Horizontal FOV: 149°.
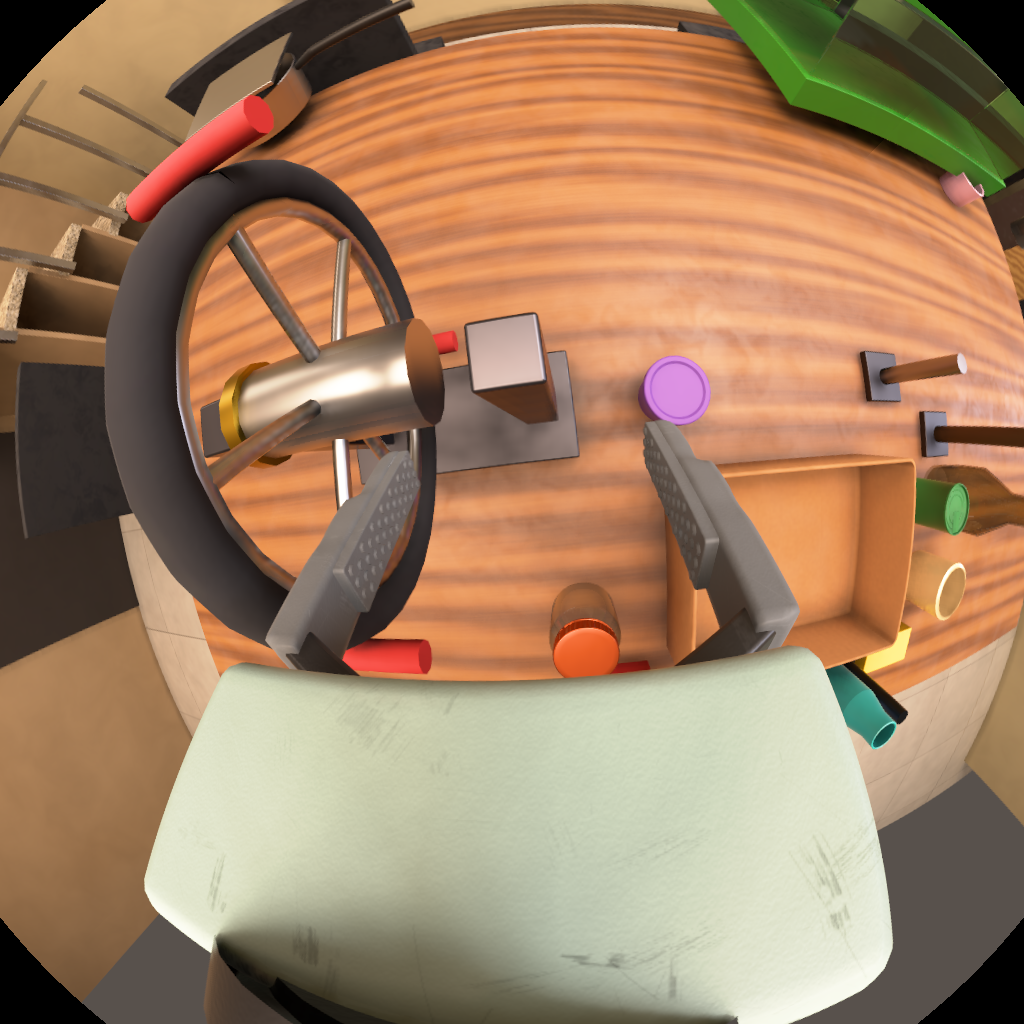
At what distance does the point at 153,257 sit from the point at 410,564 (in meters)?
0.185

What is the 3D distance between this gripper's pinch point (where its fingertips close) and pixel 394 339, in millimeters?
68

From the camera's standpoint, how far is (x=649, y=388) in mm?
303

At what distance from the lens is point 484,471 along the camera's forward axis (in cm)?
39.5

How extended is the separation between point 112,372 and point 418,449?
201mm

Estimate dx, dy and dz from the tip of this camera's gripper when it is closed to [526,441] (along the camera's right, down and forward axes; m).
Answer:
(0.008, -0.044, 0.220)

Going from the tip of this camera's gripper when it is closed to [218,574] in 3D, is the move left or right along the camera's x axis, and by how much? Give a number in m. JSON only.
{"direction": "left", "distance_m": 0.082}

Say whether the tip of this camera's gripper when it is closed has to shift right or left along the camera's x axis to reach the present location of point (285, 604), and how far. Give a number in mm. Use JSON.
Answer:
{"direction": "left", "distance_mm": 57}

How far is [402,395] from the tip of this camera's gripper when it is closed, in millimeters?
53

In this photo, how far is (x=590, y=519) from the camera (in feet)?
1.273

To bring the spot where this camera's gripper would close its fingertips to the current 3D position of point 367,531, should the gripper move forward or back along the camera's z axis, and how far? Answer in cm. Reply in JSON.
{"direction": "back", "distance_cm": 3.3}

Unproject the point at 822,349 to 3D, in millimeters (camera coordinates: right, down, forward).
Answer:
(348, -182, 319)

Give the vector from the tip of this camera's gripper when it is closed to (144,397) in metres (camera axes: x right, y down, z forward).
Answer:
(-0.089, -0.006, -0.074)

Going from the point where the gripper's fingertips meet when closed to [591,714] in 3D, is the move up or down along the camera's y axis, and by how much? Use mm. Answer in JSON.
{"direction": "down", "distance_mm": 41}

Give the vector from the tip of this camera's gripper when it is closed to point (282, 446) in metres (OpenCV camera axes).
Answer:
(-0.112, -0.011, 0.028)

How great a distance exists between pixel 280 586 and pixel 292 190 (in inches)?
6.14

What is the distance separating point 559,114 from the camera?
30.8 centimetres

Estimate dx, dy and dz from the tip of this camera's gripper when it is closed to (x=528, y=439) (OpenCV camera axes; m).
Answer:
(0.010, -0.046, 0.219)

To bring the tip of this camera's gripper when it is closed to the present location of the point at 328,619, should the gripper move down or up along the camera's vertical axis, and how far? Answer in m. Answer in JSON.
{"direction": "down", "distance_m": 0.045}

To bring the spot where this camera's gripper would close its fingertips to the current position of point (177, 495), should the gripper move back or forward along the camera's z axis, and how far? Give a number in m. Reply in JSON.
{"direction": "back", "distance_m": 0.063}
